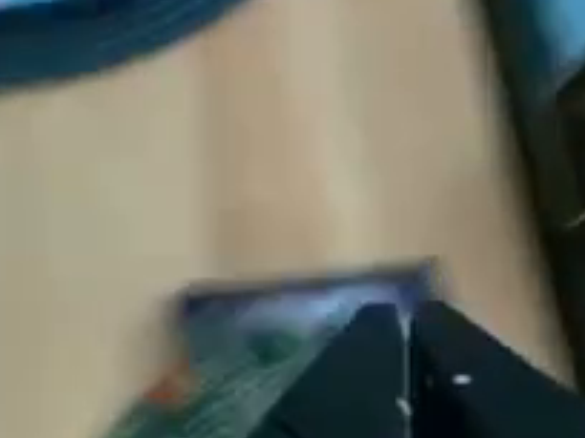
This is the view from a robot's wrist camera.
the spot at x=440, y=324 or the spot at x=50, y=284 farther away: The spot at x=50, y=284
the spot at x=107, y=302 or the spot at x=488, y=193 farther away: The spot at x=488, y=193
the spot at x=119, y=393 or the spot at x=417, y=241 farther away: The spot at x=417, y=241
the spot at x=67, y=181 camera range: 24 cm
